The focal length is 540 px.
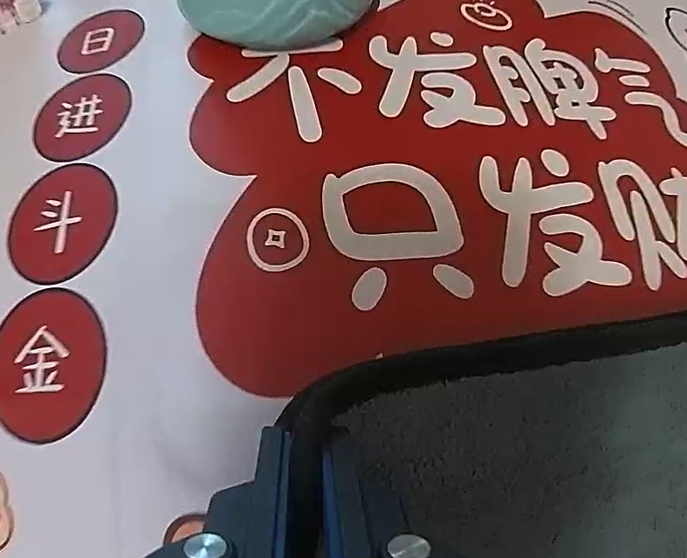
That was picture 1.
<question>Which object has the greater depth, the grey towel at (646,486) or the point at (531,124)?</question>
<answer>Of the grey towel at (646,486) and the point at (531,124), the one sitting further away is the point at (531,124).</answer>
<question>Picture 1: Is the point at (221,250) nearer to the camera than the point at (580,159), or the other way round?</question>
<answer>Weighing the point at (580,159) against the point at (221,250) for camera distance, the nearer is the point at (221,250).</answer>
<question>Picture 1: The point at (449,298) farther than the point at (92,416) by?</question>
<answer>The depth gap between the point at (92,416) and the farther point at (449,298) is 0.033 metres.</answer>
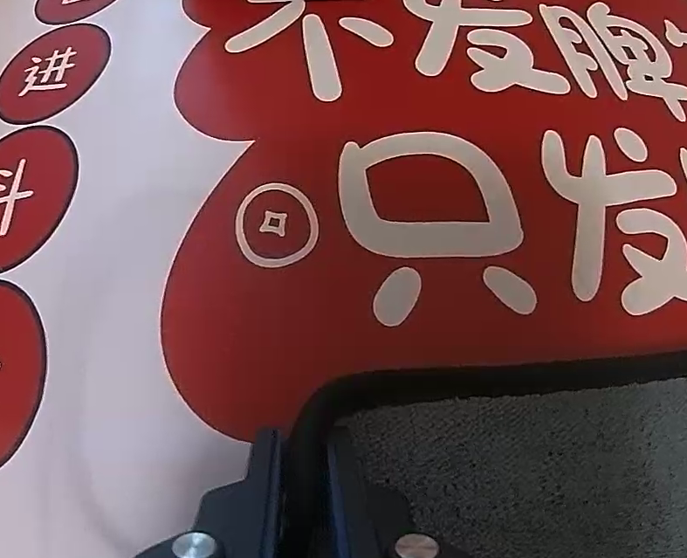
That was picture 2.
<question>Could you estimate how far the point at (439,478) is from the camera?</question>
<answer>In camera coordinates, the point at (439,478) has a depth of 0.120 metres.</answer>
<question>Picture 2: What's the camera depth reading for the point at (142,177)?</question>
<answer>The point at (142,177) sits 0.169 metres from the camera.</answer>
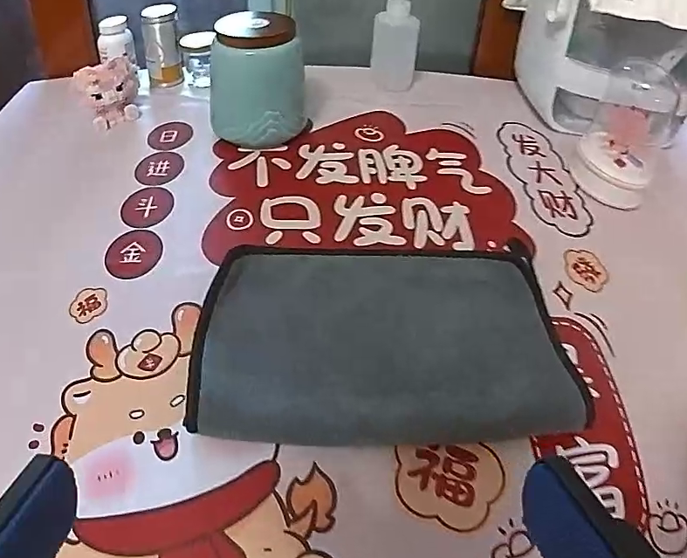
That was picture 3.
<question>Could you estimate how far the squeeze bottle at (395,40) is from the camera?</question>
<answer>Measured from the camera, the squeeze bottle at (395,40) is 0.665 metres away.</answer>
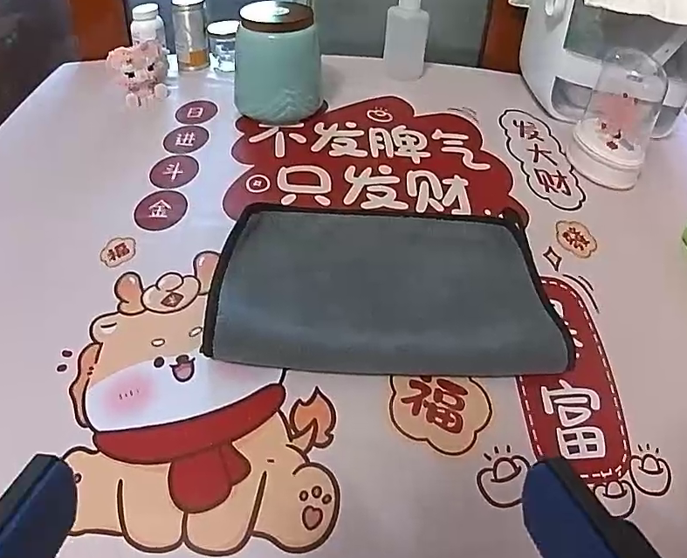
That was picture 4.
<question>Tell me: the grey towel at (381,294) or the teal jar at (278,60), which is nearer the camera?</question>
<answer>Between the teal jar at (278,60) and the grey towel at (381,294), the nearer to the camera turns out to be the grey towel.</answer>
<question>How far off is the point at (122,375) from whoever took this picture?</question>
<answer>The depth of the point at (122,375) is 0.390 metres.</answer>
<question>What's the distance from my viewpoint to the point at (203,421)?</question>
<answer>The point at (203,421) lies at roughly 0.371 metres from the camera.</answer>
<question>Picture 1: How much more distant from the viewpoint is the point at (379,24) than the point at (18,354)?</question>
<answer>Depth-wise, the point at (379,24) exceeds the point at (18,354) by 0.106 metres.</answer>
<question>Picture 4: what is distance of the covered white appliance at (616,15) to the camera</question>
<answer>The camera sees the covered white appliance at (616,15) at a depth of 0.601 metres.</answer>
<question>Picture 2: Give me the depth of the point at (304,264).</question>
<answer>The camera sees the point at (304,264) at a depth of 0.156 metres.</answer>
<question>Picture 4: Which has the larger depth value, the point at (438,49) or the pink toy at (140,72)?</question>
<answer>Seen from the camera, of the point at (438,49) and the pink toy at (140,72) the further one is the point at (438,49).</answer>
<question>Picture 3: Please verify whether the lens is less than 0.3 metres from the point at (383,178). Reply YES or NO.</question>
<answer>NO</answer>
